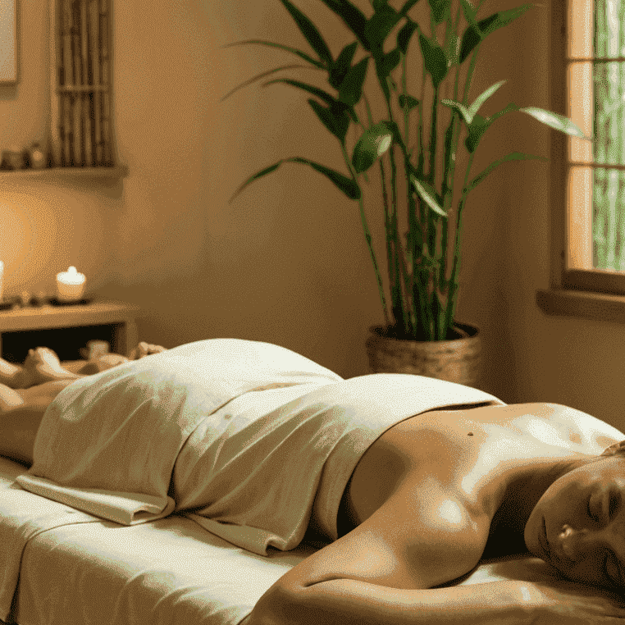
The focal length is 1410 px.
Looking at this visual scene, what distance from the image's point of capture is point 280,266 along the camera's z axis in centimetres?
467

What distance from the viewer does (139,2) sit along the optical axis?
4.31 m

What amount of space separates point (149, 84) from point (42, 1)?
0.42 metres

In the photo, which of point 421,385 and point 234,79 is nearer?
point 421,385

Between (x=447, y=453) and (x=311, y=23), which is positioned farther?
(x=311, y=23)

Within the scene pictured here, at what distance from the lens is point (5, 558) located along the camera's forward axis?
2160 mm

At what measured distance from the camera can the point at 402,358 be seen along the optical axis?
156 inches

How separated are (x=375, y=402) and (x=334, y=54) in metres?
2.70

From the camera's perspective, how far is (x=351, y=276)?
4809 millimetres

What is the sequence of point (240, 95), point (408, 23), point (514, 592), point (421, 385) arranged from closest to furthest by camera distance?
point (514, 592), point (421, 385), point (408, 23), point (240, 95)

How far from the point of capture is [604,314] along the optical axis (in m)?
4.21

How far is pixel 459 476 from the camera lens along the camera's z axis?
6.37 feet

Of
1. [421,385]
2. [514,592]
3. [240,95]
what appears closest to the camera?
[514,592]

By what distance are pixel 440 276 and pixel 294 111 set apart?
3.02ft

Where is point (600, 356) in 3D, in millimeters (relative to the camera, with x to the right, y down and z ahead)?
(875, 132, 4293)

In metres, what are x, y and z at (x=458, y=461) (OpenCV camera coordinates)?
(0.20, 0.20, 1.97)

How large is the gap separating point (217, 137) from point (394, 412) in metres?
2.55

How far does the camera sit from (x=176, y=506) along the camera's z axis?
228cm

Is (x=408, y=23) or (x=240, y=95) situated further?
(x=240, y=95)

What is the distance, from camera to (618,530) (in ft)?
5.69

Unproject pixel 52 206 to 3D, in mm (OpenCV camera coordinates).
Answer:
(-793, -324, 4280)

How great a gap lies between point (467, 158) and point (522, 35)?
0.47 metres

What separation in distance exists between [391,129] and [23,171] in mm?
1115
